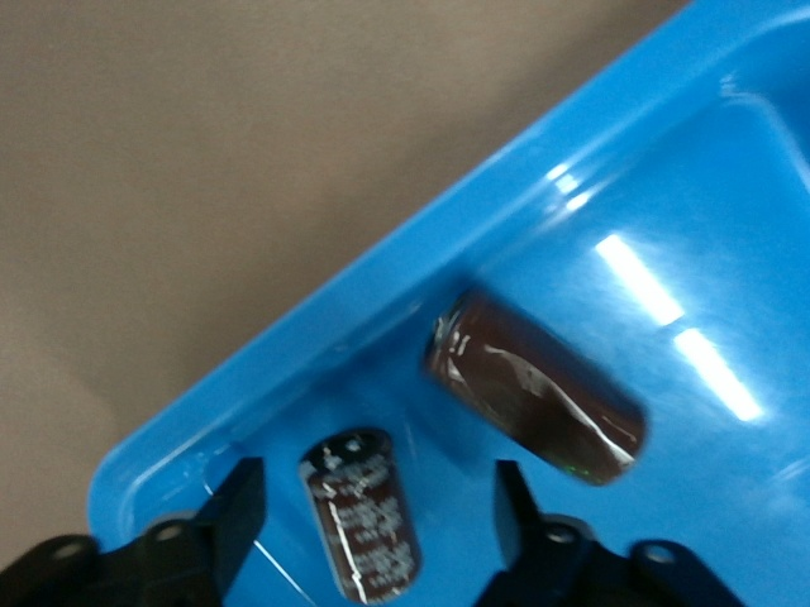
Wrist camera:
The arm brings its fingertips to the dark cylindrical capacitor at [349, 474] by translating the gripper 0.3 inches left, 0.6 inches up and 0.7 inches back.
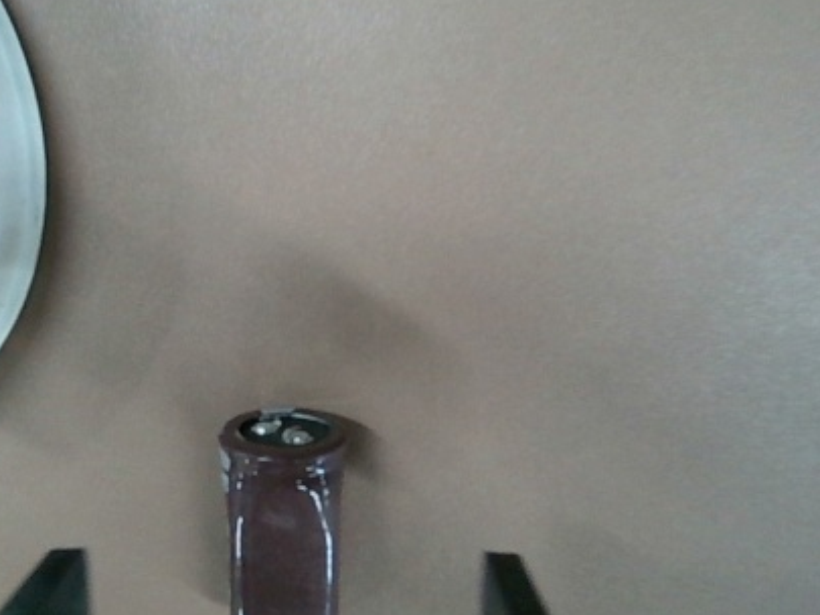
The arm brings its fingertips to the capacitor at [282, 452] by translating the gripper 0.0 inches left, 1.2 inches up and 0.5 inches forward.
